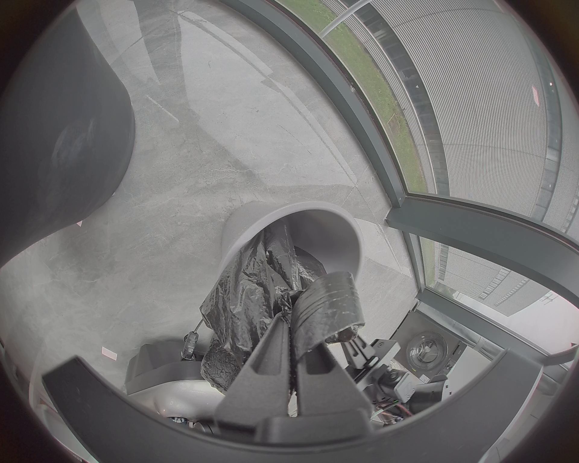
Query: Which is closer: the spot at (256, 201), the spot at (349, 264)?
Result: I'd say the spot at (349, 264).
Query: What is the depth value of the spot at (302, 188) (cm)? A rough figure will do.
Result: About 42 cm from the camera.
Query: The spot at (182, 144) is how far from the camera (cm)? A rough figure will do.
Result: About 26 cm.
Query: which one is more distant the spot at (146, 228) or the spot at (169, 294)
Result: The spot at (169, 294) is deeper.
